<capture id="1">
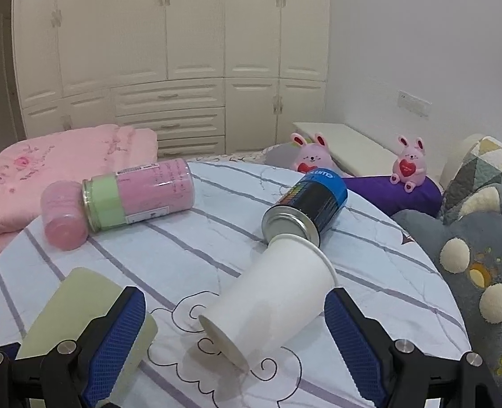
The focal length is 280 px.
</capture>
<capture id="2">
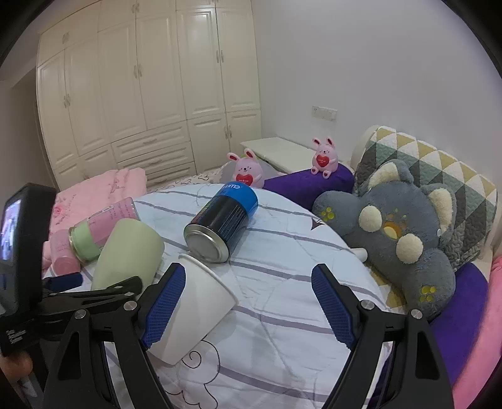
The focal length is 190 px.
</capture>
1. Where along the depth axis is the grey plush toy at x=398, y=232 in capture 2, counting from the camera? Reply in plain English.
47.3cm from the camera.
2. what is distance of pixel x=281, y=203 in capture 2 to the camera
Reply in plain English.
Depth: 34.7cm.
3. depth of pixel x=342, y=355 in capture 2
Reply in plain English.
12.8cm, roughly.
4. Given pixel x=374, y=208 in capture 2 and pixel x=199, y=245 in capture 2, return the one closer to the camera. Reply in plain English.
pixel x=199, y=245 in capture 2
